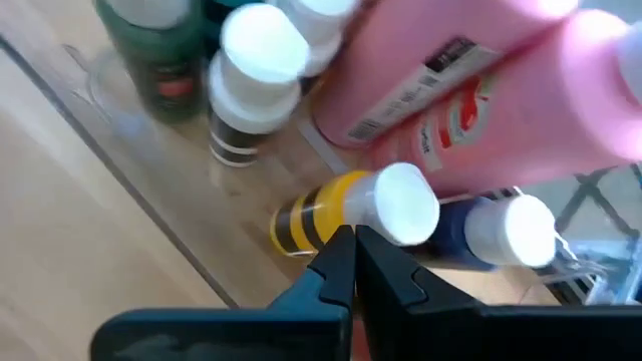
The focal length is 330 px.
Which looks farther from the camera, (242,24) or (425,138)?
(425,138)

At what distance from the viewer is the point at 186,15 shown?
11.2 cm

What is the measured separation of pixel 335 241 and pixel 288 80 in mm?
50

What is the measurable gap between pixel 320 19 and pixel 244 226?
119mm

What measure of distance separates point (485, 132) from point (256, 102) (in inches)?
3.22

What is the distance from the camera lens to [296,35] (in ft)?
0.338

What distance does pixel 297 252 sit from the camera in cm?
16.4

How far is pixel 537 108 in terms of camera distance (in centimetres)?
9.8

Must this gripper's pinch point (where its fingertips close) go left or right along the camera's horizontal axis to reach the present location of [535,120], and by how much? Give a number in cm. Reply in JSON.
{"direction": "right", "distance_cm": 5.4}

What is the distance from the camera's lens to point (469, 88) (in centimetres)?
12.3

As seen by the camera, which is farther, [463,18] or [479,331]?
[463,18]

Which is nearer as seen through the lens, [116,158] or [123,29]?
[123,29]

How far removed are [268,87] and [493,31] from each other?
70 millimetres

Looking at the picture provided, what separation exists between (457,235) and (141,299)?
15.5cm

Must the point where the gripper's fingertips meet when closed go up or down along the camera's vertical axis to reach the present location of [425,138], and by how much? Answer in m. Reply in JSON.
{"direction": "up", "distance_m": 0.037}

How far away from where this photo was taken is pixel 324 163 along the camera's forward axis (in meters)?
0.209

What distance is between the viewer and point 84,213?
0.160 meters

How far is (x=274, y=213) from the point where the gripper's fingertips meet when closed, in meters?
0.092

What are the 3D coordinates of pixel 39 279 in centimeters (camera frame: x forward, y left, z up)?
(14.9, 13.4, -4.6)

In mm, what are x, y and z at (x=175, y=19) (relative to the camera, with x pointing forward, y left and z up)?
(109, 51, 54)

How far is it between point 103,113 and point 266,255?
0.381 ft

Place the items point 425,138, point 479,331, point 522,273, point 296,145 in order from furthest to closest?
point 522,273
point 296,145
point 425,138
point 479,331

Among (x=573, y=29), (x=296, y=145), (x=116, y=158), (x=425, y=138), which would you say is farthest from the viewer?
(x=296, y=145)

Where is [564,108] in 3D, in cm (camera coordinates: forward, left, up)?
(9.2, -6.8, 2.0)

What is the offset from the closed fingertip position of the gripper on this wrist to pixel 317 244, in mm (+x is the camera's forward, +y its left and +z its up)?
(26, 15, -8)

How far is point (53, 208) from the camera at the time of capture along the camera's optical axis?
156 mm

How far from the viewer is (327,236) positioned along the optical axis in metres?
0.126
